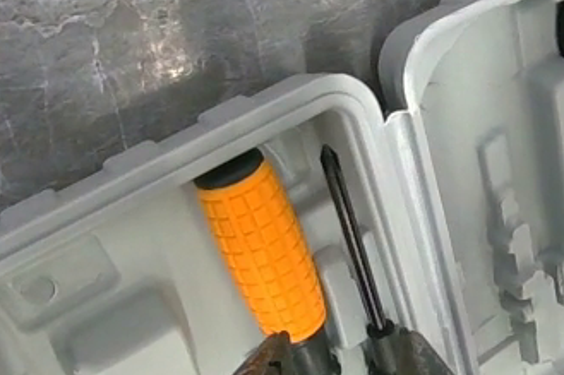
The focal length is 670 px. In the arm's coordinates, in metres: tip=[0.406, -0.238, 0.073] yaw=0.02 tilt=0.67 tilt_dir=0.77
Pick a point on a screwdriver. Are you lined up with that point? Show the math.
Screwdriver: pixel (247, 208)
Where the gripper would land, going straight down: (271, 283)
Gap right in the image ≈ -0.005 m
Gap up in the image ≈ 0.023 m
Image right, in the arm's axes = (cos(yaw), sin(yaw)) = (cos(0.02), sin(0.02)) = (1.000, 0.020)
Image up, in the arm's axes = (-sin(yaw), cos(yaw)) = (-0.020, 1.000)
Move = gap right × image right + gap up × image up = -0.005 × (1.000, 0.020) + 0.023 × (-0.020, 1.000) = (-0.005, 0.023) m
New position = tip + move = (0.406, -0.238) + (-0.005, 0.023) = (0.401, -0.215) m
Length of the move = √((-0.005)² + 0.023²) = 0.024 m
Lined up (within 0.02 m)? 0.024 ≥ 0.02, so no
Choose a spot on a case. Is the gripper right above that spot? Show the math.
Case: pixel (76, 322)
Where the gripper would land, going straight down: (271, 283)
Gap right in the image ≈ -0.047 m
Gap up in the image ≈ -0.009 m
Image right, in the arm's axes = (cos(yaw), sin(yaw)) = (cos(0.02), sin(0.02)) = (1.000, 0.020)
Image up, in the arm's axes = (-sin(yaw), cos(yaw)) = (-0.020, 1.000)
Move = gap right × image right + gap up × image up = -0.047 × (1.000, 0.020) + (-0.009) × (-0.020, 1.000) = (-0.047, -0.010) m
New position = tip + move = (0.406, -0.238) + (-0.047, -0.010) = (0.359, -0.248) m
Length of the move = √((-0.047)² + (-0.010)²) = 0.048 m
Lined up (within 0.02 m)? 0.048 ≥ 0.02, so no
